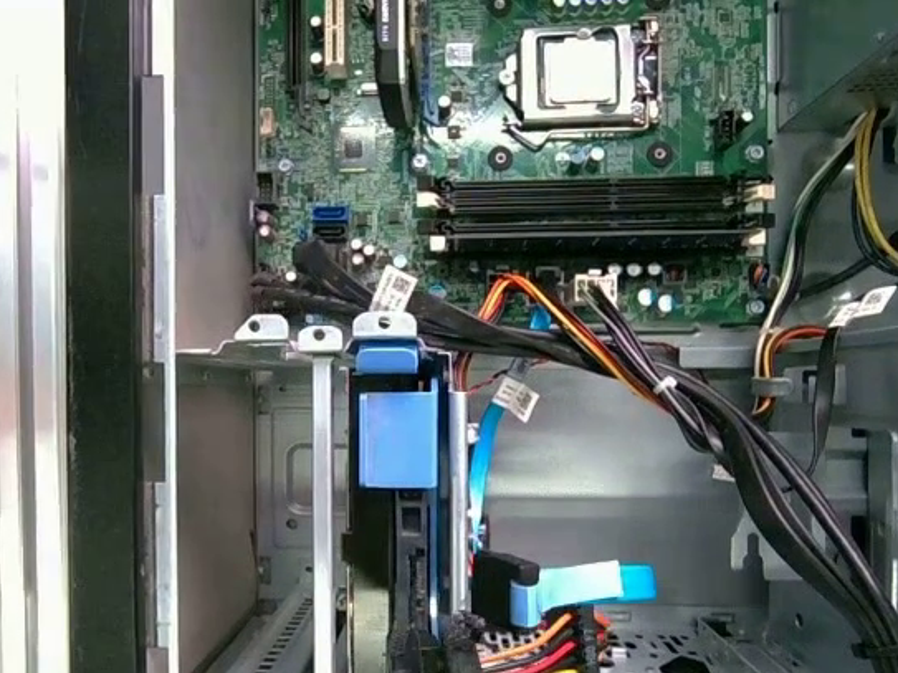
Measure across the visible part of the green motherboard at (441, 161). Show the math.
Real span ~ 24.2 cm
Opposite edges: (258, 161), (766, 161)
Apparent span = 766 - 258 = 508 px
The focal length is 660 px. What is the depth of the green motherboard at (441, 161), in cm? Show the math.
Depth = focal length * real span / apparent span = 660 * 24.2 / 508 = 31.4 cm
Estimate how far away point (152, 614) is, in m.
0.173
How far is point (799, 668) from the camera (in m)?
0.275
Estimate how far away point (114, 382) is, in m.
0.167
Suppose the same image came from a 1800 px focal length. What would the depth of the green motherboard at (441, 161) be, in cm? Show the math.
Depth = focal length * real span / apparent span = 1800 * 24.2 / 508 = 85.7 cm
